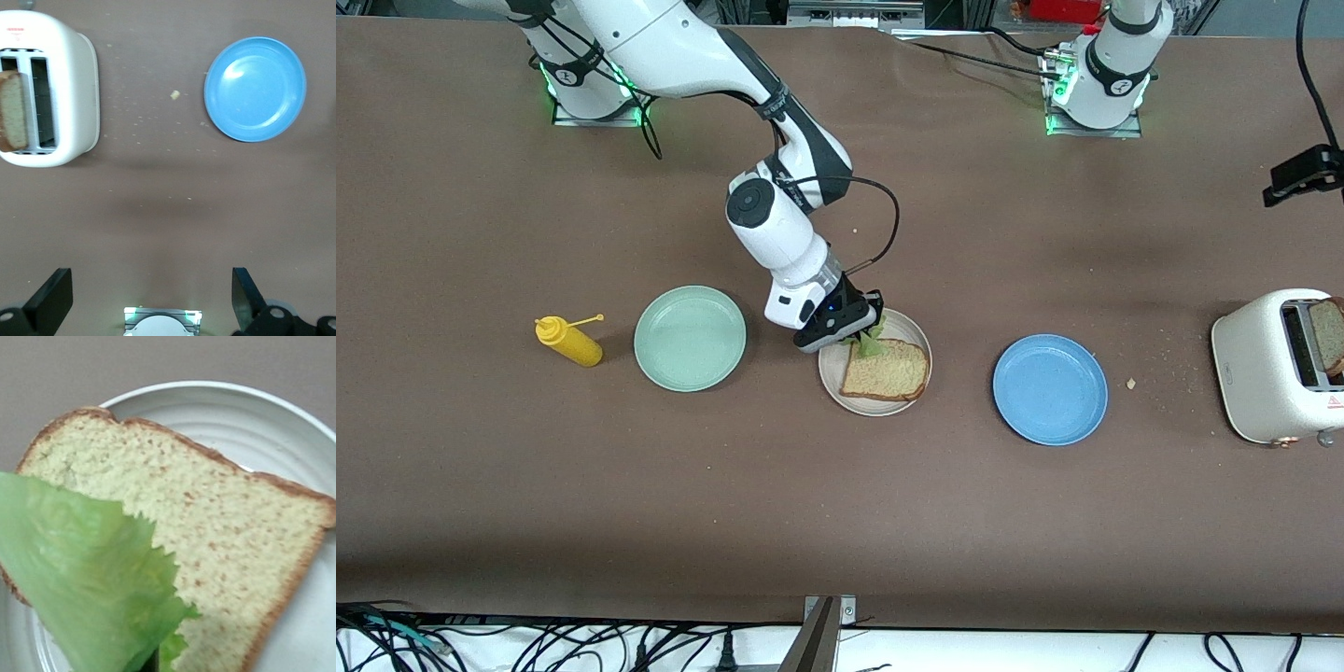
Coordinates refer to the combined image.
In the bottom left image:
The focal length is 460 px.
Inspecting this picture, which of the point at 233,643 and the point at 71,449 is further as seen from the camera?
the point at 71,449

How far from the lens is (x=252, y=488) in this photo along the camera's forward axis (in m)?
0.196

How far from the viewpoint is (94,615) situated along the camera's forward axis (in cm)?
12.8

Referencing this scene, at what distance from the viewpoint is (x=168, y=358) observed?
25.7 cm

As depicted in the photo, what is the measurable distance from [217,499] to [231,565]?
2.9cm

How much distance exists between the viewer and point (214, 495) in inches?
7.85

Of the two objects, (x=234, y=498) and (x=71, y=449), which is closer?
(x=234, y=498)

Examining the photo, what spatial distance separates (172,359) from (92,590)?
0.549 feet

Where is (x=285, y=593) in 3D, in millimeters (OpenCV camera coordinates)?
(48, 37, 187)

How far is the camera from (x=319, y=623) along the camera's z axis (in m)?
0.195

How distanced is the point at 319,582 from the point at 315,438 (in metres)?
0.062

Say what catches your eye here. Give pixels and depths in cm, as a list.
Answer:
- bread slice (187,529): 20.1 cm
- lettuce leaf (91,570): 13.0 cm

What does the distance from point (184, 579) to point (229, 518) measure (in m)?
0.033

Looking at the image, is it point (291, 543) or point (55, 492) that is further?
point (291, 543)

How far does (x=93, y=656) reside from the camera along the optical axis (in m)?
0.125

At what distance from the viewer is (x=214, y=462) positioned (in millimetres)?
202

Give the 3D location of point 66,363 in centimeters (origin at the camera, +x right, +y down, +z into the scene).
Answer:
(-6.3, -8.7, 28.1)

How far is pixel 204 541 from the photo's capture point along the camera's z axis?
0.198 metres
